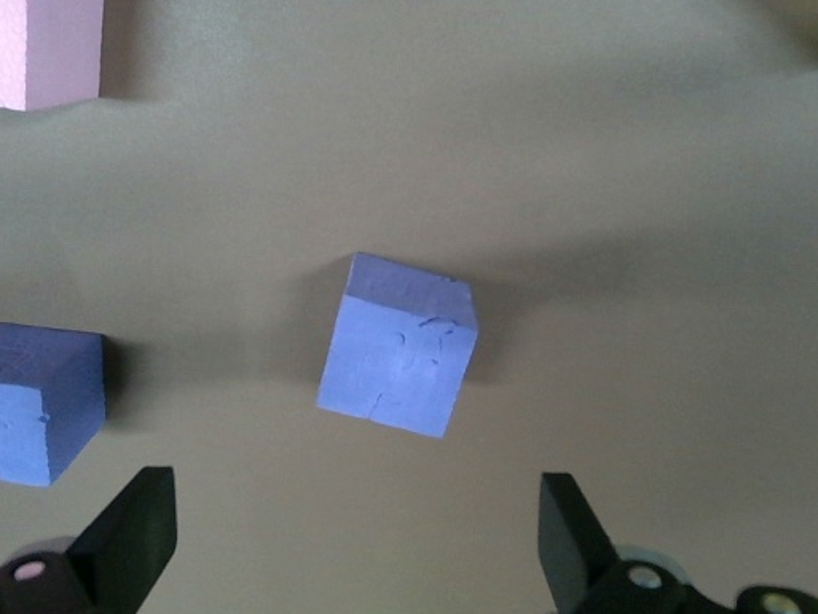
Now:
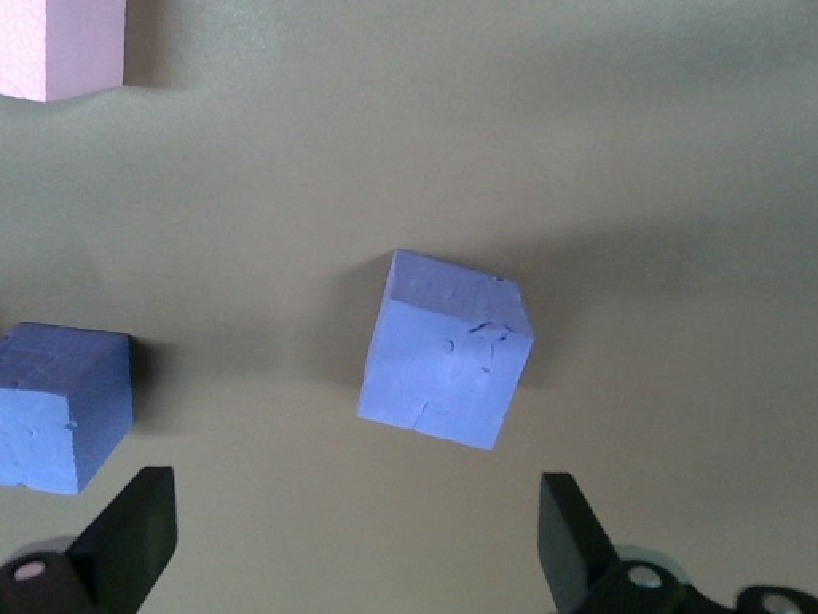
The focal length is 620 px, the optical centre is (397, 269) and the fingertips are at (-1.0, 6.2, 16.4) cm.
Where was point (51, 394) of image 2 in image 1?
[26, 388]
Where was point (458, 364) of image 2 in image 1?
[409, 356]
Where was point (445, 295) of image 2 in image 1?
[399, 293]
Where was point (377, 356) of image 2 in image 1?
[334, 349]
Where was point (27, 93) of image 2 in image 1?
[8, 103]
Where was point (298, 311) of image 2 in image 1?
[264, 311]
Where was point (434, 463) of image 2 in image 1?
[394, 456]
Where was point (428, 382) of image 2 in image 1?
[382, 374]
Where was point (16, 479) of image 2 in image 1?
out of view
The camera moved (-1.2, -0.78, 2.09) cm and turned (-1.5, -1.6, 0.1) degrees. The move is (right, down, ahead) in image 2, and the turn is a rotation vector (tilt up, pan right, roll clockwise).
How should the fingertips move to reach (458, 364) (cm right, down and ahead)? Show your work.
In image 1: (409, 356)
Lens distortion: small
With the camera's turn undone = (409, 356) rotated by (1.5, 1.6, -0.1) degrees = (426, 340)
Disparity in x = 426 − 458 = -32 px
Pixels from centre = 426 − 397 = 29 px
Depth = (focal length × move right − pixels from centre × move ahead) ÷ disparity = (620 × (-1.2) − 29 × 2.09) ÷ (-32) = (-744 − 60.61) ÷ (-32) = -804.61 ÷ (-32) = 25.1 cm
Right of the camera = (x − centre x) × depth ÷ focal length = (458 − 397) × 25.1 ÷ 620 = 2.5 cm
Down from the camera = (y − centre y) × depth ÷ focal length = (364 − 269) × 25.1 ÷ 620 = 3.8 cm
Offset = (right, down, depth) − fingertips = (2.5, 3.8, 25.1) − (-1.0, 6.2, 16.4) = (3.5, -2.4, 8.7) cm
Would closing now pinch that exact spot? no
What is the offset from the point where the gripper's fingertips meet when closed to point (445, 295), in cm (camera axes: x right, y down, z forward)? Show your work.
In image 1: (399, 293)
Lens distortion: small
With the camera's turn undone = (399, 293) rotated by (1.5, 1.6, -0.1) degrees = (416, 277)
Disparity in x = 416 − 445 = -29 px
Pixels from centre = 416 − 397 = 19 px
Depth = (focal length × move right − pixels from centre × move ahead) ÷ disparity = (620 × (-1.2) − 19 × 2.09) ÷ (-29) = (-744 − 39.71) ÷ (-29) = -783.71 ÷ (-29) = 27.0 cm
Right of the camera = (x − centre x) × depth ÷ focal length = (445 − 397) × 27.0 ÷ 620 = 2.1 cm
Down from the camera = (y − centre y) × depth ÷ focal length = (295 − 269) × 27.0 ÷ 620 = 1.1 cm
Offset = (right, down, depth) − fingertips = (2.1, 1.1, 27.0) − (-1.0, 6.2, 16.4) = (3.1, -5.1, 10.6) cm
Would closing now pinch that exact spot? no
